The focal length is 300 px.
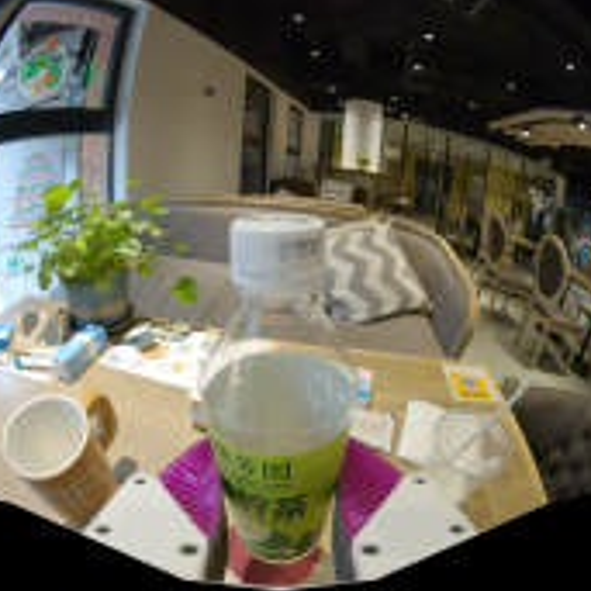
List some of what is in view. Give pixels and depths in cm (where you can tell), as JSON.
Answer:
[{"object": "water bottle", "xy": [278, 399]}, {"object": "grey sofa", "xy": [447, 288], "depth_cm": 104.5}, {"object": "clear glass", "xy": [471, 451]}, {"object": "paper cup", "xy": [53, 451], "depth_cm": 17.1}, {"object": "potted plant", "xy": [84, 250], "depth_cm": 39.2}]

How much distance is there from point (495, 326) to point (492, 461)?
276.5 centimetres

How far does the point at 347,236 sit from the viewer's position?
4.035 feet

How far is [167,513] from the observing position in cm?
6.8

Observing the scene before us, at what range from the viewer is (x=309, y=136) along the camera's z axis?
5437 mm

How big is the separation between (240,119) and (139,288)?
8.979ft

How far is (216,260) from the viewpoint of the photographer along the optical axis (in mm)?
1475

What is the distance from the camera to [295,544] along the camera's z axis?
0.372ft

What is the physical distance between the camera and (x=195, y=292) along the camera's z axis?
0.507 metres

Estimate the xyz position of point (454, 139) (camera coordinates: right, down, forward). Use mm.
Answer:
(3176, -3142, 4772)

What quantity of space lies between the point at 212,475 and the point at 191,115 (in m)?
2.701

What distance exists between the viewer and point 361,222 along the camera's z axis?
1.282 metres

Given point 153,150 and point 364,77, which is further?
point 364,77

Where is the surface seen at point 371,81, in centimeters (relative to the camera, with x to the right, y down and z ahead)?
(127.7, -353.1, 386.9)

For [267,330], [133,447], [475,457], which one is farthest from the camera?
[133,447]

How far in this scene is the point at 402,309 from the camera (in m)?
1.092

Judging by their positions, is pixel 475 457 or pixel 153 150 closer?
pixel 475 457

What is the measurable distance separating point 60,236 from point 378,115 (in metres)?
5.128
